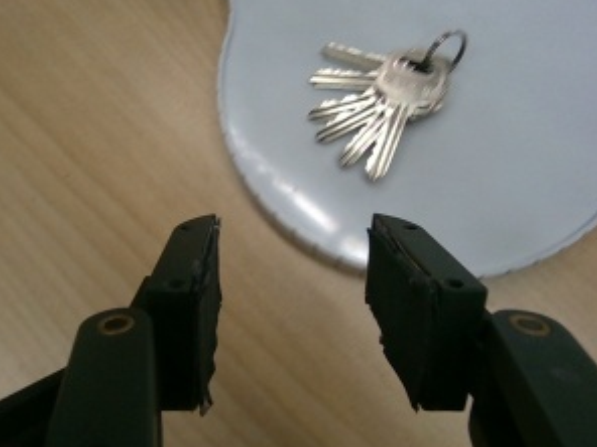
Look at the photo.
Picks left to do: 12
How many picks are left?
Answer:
There are 12 picks left to do.
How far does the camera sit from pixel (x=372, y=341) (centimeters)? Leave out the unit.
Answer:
17
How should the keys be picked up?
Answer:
Grip the ring or the bunched key heads
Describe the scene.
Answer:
A bunch of silver keys on a ring lies fanned out on a pale grey-blue surface with a curved edge. Beneath it is a light wood-grain surface. Two dark gripper fingers reach in from the bottom of the view.
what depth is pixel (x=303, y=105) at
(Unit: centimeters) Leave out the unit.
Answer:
18
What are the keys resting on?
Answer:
A pale grey-blue mat-like item
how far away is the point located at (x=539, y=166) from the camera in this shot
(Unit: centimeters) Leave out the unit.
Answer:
17
